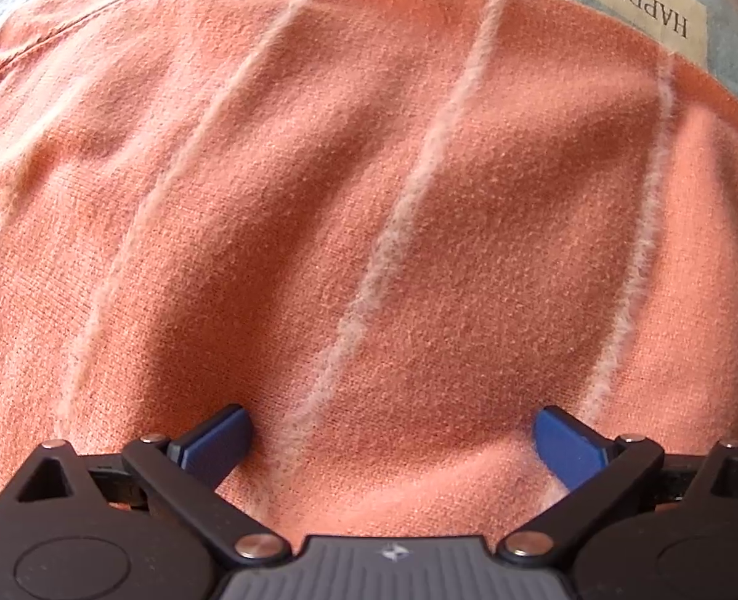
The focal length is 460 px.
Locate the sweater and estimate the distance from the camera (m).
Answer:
(374,231), 0.148 m

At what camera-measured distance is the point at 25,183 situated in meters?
0.15

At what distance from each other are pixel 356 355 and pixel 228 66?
0.13 m

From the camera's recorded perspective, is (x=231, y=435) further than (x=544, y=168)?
No

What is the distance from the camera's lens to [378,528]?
4.88 inches

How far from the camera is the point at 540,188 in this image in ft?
0.51

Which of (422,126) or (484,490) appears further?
(422,126)

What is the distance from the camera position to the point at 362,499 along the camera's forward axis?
128mm

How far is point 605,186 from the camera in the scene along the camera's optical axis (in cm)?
15.5

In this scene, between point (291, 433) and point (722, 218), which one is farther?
point (722, 218)

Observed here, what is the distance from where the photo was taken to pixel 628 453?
0.09 m

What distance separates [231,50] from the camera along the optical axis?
0.551ft

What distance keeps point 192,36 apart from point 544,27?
16.1cm

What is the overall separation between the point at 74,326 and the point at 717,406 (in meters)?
0.24

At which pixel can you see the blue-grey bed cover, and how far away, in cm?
(725, 53), 18.7 cm

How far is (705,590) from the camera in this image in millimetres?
38

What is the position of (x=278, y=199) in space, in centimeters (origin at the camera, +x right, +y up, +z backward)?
(-3.0, 3.3, -15.0)

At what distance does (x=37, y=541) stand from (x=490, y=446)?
0.12m

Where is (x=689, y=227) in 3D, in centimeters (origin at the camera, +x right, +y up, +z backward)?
(12.9, 3.0, -15.2)
